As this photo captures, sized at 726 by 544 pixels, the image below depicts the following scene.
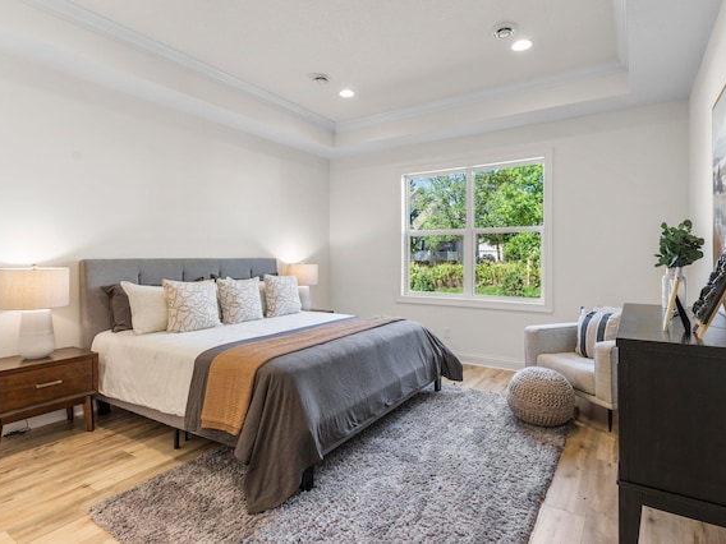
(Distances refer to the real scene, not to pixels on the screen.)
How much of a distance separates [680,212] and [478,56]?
7.01 ft

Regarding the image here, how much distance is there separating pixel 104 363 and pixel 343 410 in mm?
1850

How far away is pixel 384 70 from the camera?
11.9ft

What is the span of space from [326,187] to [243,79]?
6.40 ft

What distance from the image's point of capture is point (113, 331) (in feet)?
10.7

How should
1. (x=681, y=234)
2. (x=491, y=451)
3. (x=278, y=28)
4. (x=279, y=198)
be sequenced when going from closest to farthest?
(x=681, y=234) → (x=491, y=451) → (x=278, y=28) → (x=279, y=198)

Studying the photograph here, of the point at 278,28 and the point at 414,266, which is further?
the point at 414,266

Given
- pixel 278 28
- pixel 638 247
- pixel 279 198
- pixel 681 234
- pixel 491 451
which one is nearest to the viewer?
pixel 681 234

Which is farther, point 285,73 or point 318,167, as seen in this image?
point 318,167

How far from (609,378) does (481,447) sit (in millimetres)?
955

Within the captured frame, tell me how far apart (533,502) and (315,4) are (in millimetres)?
3096

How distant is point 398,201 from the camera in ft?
16.7

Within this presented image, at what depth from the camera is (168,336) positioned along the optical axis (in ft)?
9.86

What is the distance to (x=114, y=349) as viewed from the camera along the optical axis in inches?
120

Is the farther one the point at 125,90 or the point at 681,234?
the point at 125,90

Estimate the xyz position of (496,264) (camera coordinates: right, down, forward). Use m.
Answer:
(1.45, -0.08, 4.55)

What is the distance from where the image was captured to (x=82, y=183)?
131 inches

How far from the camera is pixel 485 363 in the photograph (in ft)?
14.8

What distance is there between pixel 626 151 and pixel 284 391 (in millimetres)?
3561

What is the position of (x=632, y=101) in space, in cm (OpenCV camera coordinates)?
(228, -144, 351)

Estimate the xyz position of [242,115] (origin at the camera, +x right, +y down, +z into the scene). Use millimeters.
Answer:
(-1130, -1473, 4064)

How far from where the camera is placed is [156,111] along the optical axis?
3.78 metres

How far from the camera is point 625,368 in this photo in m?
1.46
